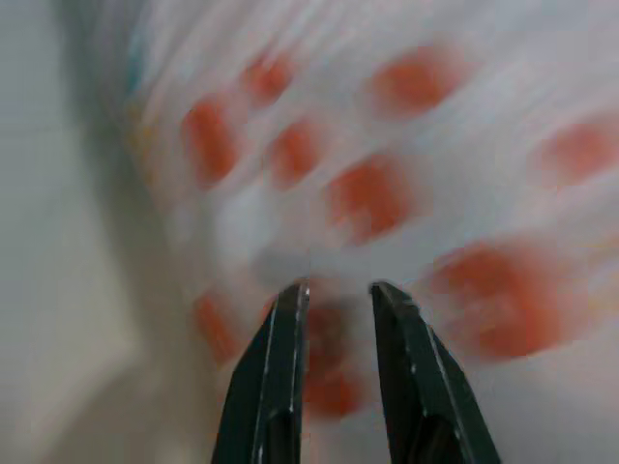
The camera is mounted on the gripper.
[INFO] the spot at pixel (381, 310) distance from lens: 10.0 cm
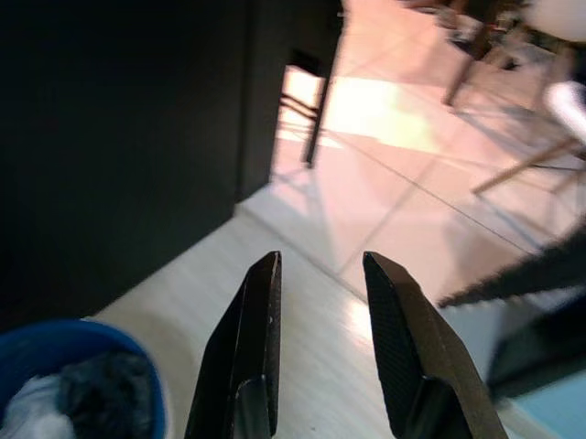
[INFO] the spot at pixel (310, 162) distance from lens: 119.4 cm
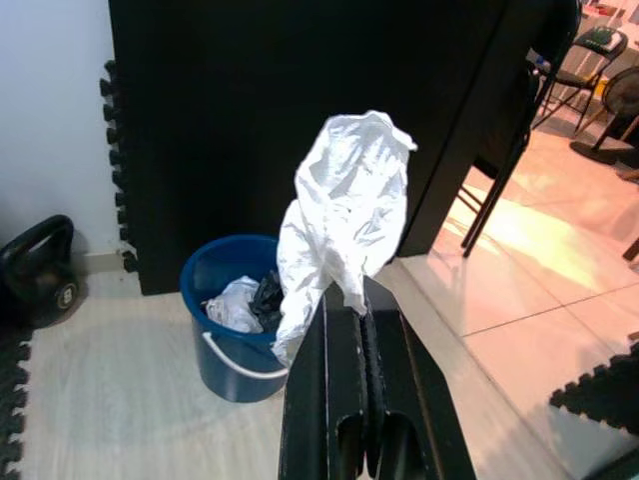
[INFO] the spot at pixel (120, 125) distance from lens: 80.3 cm
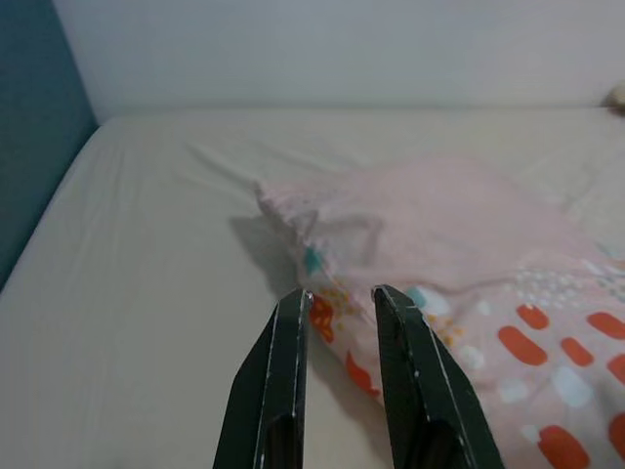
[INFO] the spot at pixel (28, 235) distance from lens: 60.5 cm
